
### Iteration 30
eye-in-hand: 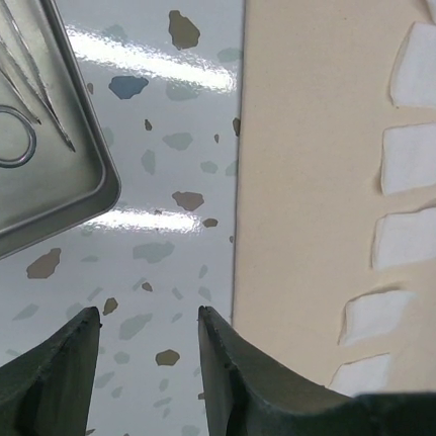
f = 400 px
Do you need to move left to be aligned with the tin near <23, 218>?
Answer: yes

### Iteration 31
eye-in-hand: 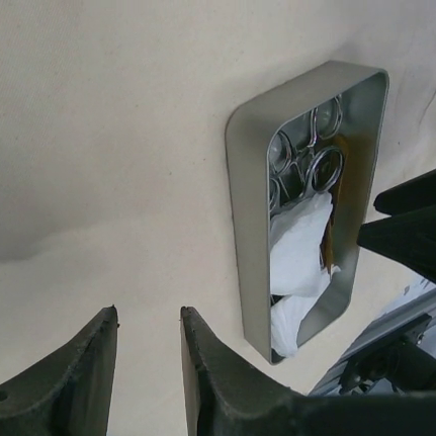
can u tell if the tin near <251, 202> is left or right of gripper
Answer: right
